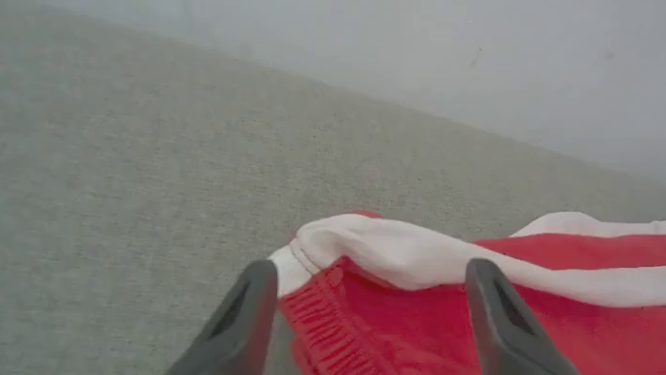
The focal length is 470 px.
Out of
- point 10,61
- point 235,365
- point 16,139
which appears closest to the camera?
point 235,365

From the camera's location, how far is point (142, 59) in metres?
0.273

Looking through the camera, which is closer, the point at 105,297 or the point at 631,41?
the point at 105,297

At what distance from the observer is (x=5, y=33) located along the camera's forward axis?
0.829ft

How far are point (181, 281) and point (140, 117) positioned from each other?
0.097 meters

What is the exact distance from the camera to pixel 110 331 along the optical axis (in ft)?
0.496

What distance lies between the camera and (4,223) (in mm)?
169

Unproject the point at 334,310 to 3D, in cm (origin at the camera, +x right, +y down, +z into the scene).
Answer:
(0.0, 4.0, 15.0)

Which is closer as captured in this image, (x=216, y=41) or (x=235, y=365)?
(x=235, y=365)

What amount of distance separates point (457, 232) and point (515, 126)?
0.978 ft

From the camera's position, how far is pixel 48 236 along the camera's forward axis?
0.170m

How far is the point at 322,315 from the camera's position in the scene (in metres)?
0.150

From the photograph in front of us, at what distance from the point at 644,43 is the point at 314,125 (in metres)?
0.353

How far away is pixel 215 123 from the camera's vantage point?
0.245 m

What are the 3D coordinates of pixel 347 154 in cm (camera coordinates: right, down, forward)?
(0.8, -1.8, 26.3)

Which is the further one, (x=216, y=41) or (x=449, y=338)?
(x=216, y=41)

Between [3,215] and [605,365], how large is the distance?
23.9 centimetres

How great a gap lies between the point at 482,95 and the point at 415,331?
0.361 m

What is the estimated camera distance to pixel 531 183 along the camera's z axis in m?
0.313

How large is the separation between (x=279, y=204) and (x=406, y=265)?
0.075m

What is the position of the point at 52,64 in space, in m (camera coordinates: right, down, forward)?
(-0.136, -0.060, 0.243)

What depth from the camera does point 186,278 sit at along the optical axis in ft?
0.566

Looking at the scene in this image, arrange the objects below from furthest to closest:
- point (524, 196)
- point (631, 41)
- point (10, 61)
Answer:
point (631, 41) → point (524, 196) → point (10, 61)
